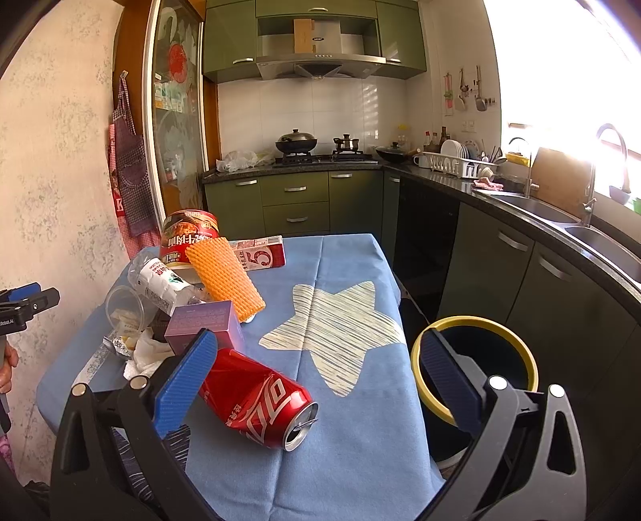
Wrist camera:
Input: Figure out the depth difference between the point at <188, 115> and the closer point at <264, 352>
Answer in mm. Roughly is fine. Spell it out.
Output: nine hundred fifty-four millimetres
Input: Looking at this photo, what's the depth of the point at <414, 359>? Answer in mm. Roughly is fine. Spell it out.
Output: three hundred twenty-three millimetres
Input: I want to know how far the point at <264, 352> is from the point at <414, 359>. Answer in mm. Roughly is fine. Spell it out.
Output: two hundred fourteen millimetres
Input: Estimate the distance between the camera and the point at <206, 179>. Answer in mm. Roughly is fine. Spell it out.
Output: one thousand five hundred nine millimetres
